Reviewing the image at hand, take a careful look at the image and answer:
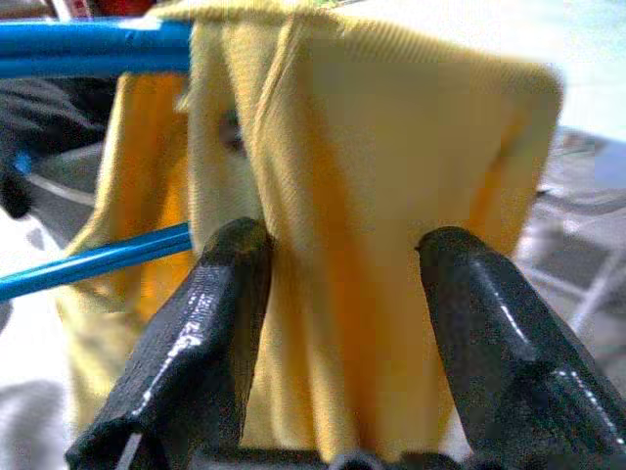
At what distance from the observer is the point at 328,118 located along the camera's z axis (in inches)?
3.20

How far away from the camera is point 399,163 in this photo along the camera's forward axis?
0.09 metres

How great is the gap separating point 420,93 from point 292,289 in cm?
5.3

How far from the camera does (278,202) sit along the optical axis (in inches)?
3.54

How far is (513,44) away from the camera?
0.48 m

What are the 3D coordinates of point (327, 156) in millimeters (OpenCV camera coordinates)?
(3, -16, 86)

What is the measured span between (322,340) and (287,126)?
0.180 feet

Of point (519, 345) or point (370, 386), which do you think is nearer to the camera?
point (519, 345)

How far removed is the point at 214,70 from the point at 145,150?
0.05 metres

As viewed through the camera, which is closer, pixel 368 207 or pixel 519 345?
pixel 519 345

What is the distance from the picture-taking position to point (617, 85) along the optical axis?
15.16 inches

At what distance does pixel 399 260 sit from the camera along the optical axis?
0.10 meters

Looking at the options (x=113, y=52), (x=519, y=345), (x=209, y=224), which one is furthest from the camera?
(x=209, y=224)

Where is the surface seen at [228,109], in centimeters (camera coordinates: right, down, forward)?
(-1.8, -2.7, 8.7)

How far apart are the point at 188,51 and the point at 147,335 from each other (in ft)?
0.18

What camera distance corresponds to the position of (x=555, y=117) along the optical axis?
99mm

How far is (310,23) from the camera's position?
0.233 feet

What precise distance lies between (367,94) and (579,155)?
1.117 ft

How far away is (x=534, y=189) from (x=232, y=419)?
94mm

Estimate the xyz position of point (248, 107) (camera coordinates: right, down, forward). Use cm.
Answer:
(-1.3, -2.6, 8.2)

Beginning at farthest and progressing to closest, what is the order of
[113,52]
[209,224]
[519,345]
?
[209,224] → [113,52] → [519,345]

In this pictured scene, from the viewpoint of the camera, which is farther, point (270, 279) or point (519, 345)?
point (270, 279)

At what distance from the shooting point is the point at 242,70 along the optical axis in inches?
3.09
